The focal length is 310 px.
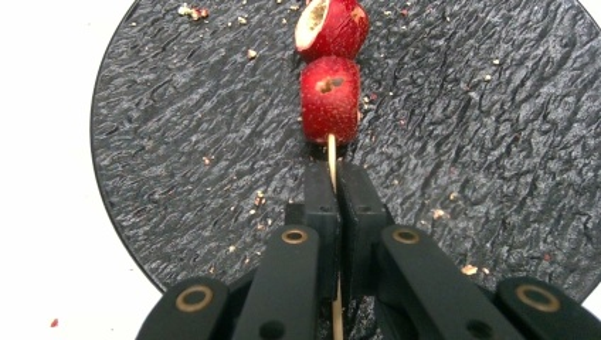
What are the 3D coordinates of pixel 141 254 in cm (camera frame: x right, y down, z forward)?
(-5.2, 2.7, 9.9)

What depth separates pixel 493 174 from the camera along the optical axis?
0.12 metres

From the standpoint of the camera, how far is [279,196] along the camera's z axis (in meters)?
0.12

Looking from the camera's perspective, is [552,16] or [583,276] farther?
[552,16]

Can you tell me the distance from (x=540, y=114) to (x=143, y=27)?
0.17m

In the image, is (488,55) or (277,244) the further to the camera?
(488,55)

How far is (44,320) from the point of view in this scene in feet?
0.37

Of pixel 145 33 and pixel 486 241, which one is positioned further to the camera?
pixel 145 33

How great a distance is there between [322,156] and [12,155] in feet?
0.45

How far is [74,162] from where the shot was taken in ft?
0.44

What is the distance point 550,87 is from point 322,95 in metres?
0.10

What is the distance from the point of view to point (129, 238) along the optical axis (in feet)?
0.33

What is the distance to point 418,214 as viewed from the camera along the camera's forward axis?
114 millimetres

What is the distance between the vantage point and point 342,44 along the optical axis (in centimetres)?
10.0

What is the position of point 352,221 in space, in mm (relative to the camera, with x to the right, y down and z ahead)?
(13, 13, 77)

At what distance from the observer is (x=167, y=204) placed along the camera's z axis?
0.11 meters
